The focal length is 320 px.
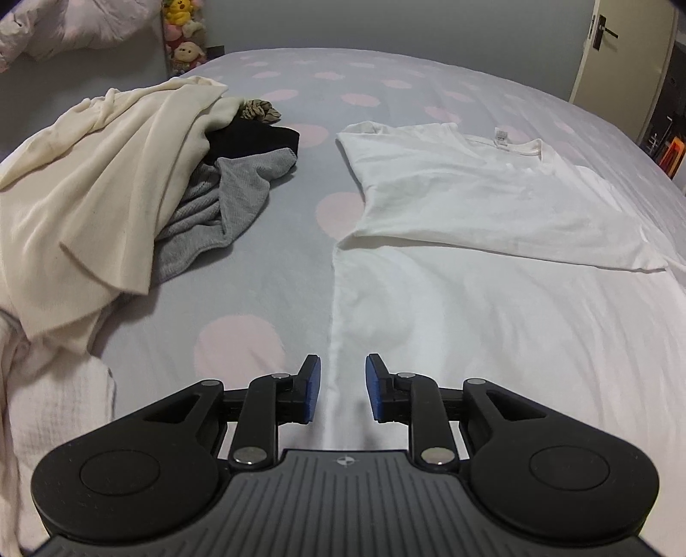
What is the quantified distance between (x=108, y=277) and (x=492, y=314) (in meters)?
0.30

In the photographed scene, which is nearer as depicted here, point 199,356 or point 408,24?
point 199,356

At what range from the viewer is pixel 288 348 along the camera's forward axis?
212mm

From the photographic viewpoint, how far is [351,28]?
1.28 metres

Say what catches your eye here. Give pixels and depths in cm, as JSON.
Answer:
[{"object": "white T-shirt", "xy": [493, 202], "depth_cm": 33.4}, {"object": "cream garment", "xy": [98, 184], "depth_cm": 18.9}, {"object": "dotted bedspread", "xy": [266, 274], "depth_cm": 25.1}, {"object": "grey knit", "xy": [232, 202], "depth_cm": 27.5}]

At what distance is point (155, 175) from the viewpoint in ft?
0.74

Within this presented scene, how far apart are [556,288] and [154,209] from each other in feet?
1.19

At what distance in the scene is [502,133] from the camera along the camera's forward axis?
1.483 feet

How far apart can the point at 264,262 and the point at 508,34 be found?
6.293ft

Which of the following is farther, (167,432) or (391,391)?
(391,391)

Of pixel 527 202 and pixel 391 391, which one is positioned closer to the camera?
pixel 391 391

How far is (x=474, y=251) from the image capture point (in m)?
0.28

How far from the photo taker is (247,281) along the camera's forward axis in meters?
0.24

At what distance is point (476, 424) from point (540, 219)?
0.34 m

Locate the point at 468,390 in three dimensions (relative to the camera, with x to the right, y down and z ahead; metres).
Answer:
(0.038, 0.032, 0.091)

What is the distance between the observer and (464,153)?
406mm

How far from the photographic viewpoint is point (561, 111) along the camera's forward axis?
0.74 meters

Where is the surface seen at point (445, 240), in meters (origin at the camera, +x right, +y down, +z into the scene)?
(0.092, -0.041, 0.281)
